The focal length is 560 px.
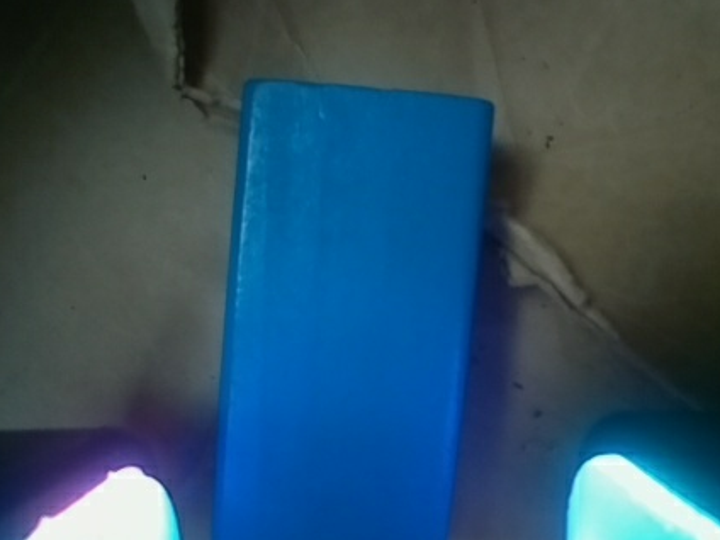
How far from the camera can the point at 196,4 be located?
0.091 meters

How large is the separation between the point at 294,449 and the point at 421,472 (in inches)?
0.64

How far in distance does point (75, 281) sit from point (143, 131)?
2.8 centimetres

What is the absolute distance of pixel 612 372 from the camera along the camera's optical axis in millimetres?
81

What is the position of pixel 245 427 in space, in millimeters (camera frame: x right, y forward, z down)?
(-15, 71, 20)

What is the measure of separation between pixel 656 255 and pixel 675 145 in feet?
0.056

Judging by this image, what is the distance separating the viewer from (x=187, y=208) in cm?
9.1

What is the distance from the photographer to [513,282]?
8.4cm

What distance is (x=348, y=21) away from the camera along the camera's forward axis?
0.090 meters

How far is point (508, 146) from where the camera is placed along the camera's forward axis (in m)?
0.087

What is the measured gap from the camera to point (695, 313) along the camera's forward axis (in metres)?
0.079

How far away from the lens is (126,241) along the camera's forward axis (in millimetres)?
92

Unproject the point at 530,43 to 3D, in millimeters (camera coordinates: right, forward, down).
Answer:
(27, 87, -36)

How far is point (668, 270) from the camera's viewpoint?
8.1 centimetres

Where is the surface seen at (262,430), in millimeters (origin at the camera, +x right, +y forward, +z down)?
(-12, 71, 20)

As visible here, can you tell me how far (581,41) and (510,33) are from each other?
11 millimetres

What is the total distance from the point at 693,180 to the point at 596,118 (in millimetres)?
17
